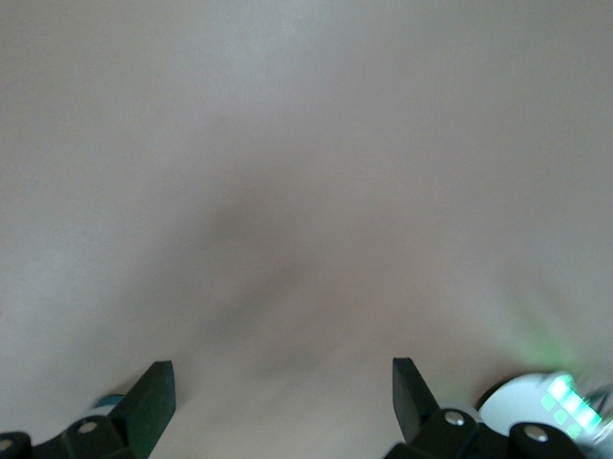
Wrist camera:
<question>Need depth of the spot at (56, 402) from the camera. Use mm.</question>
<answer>478 mm</answer>
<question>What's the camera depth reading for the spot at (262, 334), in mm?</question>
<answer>491 mm</answer>
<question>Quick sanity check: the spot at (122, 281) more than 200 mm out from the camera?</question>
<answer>Yes</answer>
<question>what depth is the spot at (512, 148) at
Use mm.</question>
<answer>455 mm</answer>
